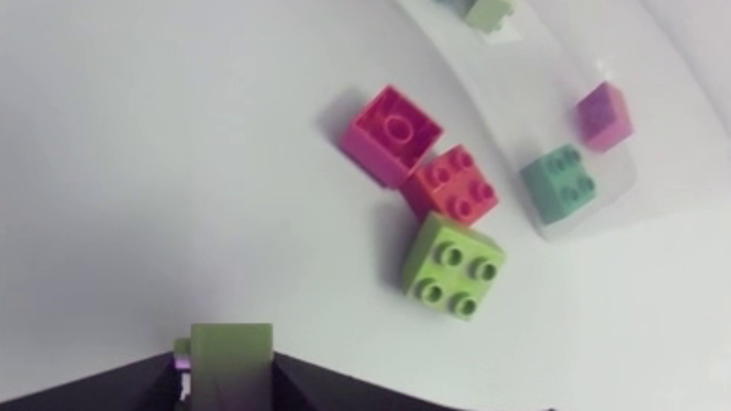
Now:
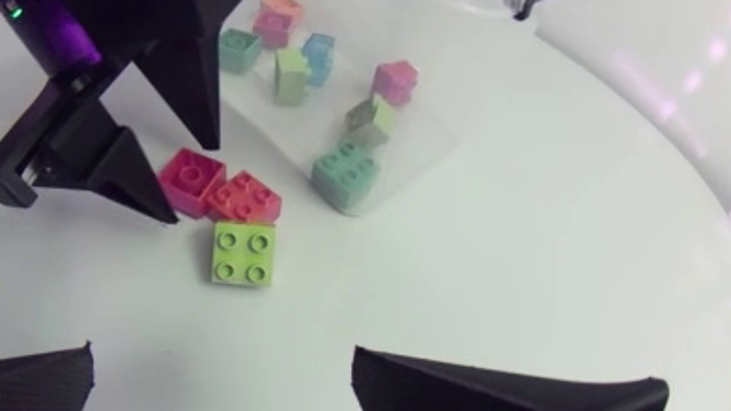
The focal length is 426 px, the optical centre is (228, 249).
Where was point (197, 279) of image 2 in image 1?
[376, 276]
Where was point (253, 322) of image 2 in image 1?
[429, 352]
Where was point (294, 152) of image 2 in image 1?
[500, 131]
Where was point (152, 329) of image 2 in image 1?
[306, 336]
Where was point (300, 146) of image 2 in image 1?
[506, 125]
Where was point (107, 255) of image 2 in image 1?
[257, 208]
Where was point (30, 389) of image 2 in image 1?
on the gripper
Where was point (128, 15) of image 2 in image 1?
out of view
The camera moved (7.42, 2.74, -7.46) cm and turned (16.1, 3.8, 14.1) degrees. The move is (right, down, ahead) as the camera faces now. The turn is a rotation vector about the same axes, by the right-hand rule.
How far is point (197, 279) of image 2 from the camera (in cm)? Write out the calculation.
Match in image 1: (376, 276)
Lens distortion: too large to triangulate
Depth by eye ≈ 24.0 cm
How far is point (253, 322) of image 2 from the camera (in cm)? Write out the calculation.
Match in image 1: (429, 352)
Lens distortion: too large to triangulate
Depth by eye ≈ 22.6 cm
